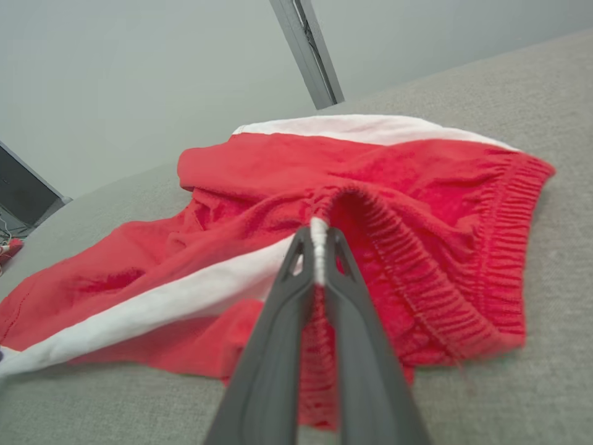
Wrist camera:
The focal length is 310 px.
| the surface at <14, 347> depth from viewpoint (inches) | 8.4 |
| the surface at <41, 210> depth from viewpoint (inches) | 76.4 |
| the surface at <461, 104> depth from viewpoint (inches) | 8.9 |
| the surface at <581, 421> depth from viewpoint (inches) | 3.3 |
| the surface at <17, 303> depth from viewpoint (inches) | 8.8 |
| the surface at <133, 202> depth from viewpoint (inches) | 15.3 |
